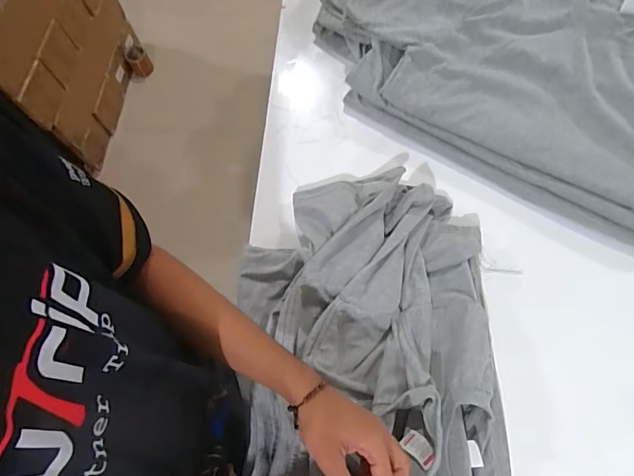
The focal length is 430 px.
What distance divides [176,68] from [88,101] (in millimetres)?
363

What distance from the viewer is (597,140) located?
0.61 m

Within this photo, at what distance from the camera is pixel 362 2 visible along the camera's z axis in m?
0.72

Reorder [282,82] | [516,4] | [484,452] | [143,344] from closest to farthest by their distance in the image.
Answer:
[143,344] → [484,452] → [516,4] → [282,82]

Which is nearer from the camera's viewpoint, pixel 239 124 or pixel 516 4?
pixel 516 4

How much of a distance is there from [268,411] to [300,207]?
0.945ft

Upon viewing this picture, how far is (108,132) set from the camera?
1.76 meters

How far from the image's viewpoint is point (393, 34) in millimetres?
676

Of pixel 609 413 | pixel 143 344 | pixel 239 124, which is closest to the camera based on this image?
pixel 143 344

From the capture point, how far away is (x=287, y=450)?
50.5 centimetres

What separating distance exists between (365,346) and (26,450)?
40.2 centimetres

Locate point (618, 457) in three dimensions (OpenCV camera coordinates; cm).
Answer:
(39.5, 28.8, 55.2)

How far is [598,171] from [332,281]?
1.329 ft

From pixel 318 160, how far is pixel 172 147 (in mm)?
1206

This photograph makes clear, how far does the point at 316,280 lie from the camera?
57.3 centimetres

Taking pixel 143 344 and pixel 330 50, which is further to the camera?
pixel 330 50

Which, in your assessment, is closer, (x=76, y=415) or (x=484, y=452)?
(x=76, y=415)

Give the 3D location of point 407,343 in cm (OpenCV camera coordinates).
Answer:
(11.7, 13.7, 55.3)

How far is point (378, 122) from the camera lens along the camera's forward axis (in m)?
0.70

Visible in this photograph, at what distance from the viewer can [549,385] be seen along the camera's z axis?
59.4 cm

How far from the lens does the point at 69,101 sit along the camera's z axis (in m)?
1.52

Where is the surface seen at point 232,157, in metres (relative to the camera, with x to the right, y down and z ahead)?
(-0.328, -0.310, 1.698)

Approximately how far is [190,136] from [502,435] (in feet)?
5.05
